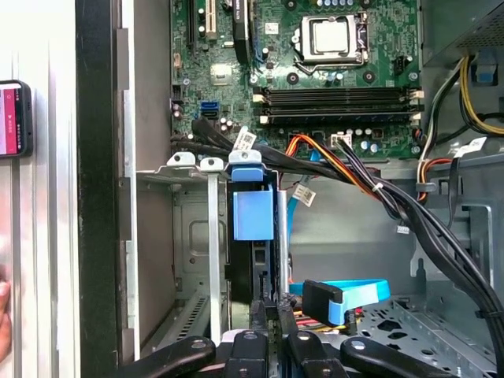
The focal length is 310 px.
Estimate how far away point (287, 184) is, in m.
0.268
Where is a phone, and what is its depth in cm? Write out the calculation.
Location: (12, 118)
Edges: (16, 80), (16, 156)
Span in the image = 156 - 80 = 76 px
True span: about 7.7 cm
Distance = focal length * true span / span in the image = 310 * 7.7 / 76 = 31.4 cm
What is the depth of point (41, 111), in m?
0.329
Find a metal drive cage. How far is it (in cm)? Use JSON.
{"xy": [193, 237], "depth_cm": 31.9}
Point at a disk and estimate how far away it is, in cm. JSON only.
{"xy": [252, 213], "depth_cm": 16.6}
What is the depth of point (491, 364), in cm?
20.1
